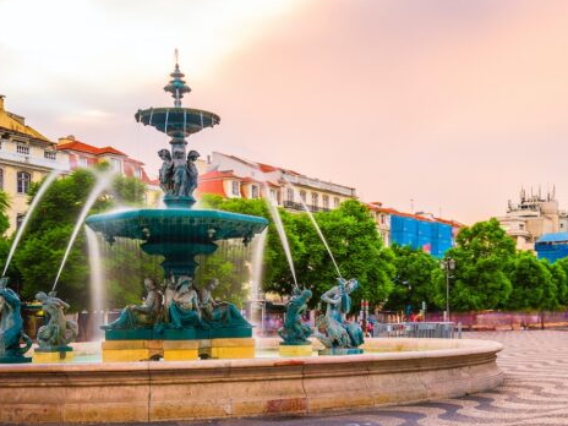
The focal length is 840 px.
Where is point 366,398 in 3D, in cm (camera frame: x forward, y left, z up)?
(1310, -129, -284)

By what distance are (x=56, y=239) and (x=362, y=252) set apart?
1964 cm

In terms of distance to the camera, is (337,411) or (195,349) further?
(195,349)

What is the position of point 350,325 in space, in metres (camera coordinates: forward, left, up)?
(18.09, -1.44, -2.38)

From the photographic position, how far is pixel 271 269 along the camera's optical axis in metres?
47.0

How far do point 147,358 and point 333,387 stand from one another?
4690 mm

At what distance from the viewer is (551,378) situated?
19184 millimetres

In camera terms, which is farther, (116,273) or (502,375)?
(116,273)

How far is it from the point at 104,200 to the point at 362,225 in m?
17.7

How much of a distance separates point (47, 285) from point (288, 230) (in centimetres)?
1420

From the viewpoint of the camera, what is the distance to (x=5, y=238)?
43641mm

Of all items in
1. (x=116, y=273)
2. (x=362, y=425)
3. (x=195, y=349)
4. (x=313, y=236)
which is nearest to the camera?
(x=362, y=425)

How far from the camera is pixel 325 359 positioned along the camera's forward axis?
1283cm

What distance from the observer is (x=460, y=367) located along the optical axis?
15.3m

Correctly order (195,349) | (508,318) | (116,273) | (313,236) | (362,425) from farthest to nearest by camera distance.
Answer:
(508,318) > (313,236) > (116,273) > (195,349) > (362,425)

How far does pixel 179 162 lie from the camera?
18403 millimetres

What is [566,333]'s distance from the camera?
5194 cm

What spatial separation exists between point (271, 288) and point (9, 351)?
36.6 meters

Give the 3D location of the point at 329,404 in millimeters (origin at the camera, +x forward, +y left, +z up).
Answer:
(12742, -704, -2837)

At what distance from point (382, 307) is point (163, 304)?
53.9 m

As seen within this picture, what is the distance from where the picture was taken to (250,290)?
48.3 metres

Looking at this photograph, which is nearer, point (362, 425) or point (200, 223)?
point (362, 425)

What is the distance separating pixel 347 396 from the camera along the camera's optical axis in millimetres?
12916
